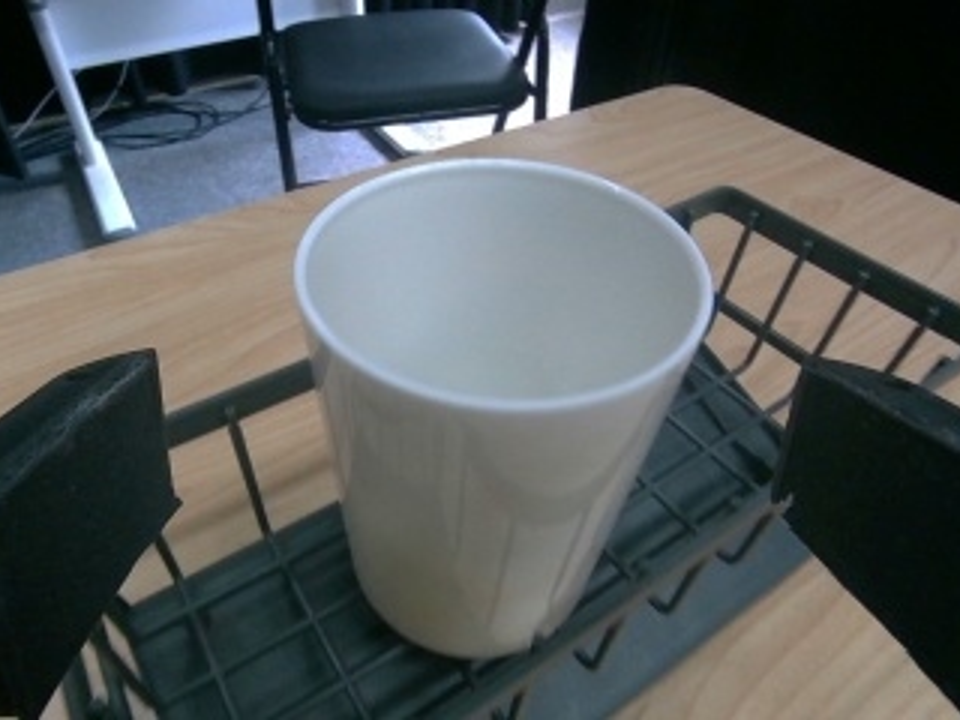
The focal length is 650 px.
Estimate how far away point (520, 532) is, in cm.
11.9
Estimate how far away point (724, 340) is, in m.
0.316
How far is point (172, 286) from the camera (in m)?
0.351
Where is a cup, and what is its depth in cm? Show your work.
Location: (505, 283)
Endpoints: (362, 587), (557, 169)
Apparent size = √((557 − 362)² + (587 − 169)²) = 461 px
Actual size ≈ 11.0 cm
Distance from the camera = focal length × actual size ÷ apparent size = 650 × 11.0 ÷ 461 = 15.5 cm
